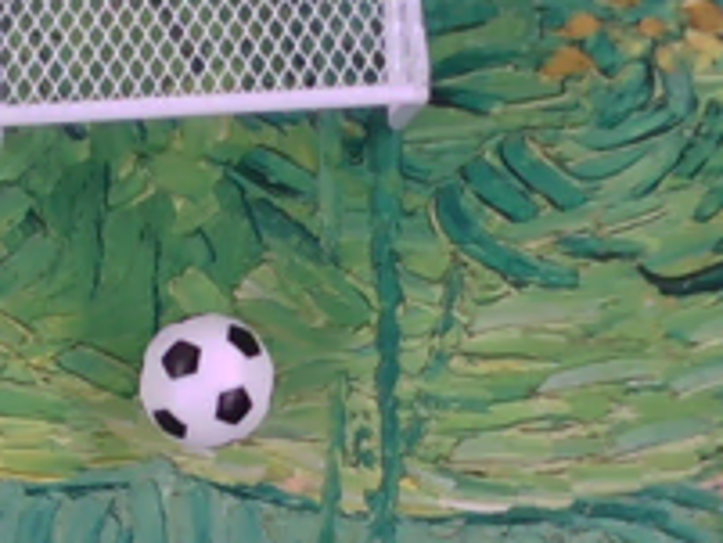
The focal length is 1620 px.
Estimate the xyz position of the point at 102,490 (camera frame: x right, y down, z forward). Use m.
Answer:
(-0.071, 0.060, 0.439)

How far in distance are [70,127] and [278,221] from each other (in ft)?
0.205

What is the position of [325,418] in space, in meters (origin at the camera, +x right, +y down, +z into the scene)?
(-0.010, 0.041, 0.445)

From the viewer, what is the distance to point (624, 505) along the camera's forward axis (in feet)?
1.478

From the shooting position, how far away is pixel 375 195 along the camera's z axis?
450 mm

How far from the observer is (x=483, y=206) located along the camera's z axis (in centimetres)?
45.2

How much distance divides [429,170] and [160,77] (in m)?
0.078

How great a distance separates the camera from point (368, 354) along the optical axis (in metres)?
0.447

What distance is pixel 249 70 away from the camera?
0.446 meters

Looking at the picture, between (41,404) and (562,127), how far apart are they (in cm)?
16.2

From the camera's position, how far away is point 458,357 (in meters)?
0.449

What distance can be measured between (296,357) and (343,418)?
0.84 inches

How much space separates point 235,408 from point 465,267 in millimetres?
80

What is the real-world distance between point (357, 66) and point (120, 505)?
13.5cm

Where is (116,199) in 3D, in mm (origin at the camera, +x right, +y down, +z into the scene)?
(-67, -20, 445)

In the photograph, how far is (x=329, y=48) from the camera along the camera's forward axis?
1.463ft

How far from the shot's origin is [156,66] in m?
0.444

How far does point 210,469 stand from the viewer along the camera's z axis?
0.442 metres
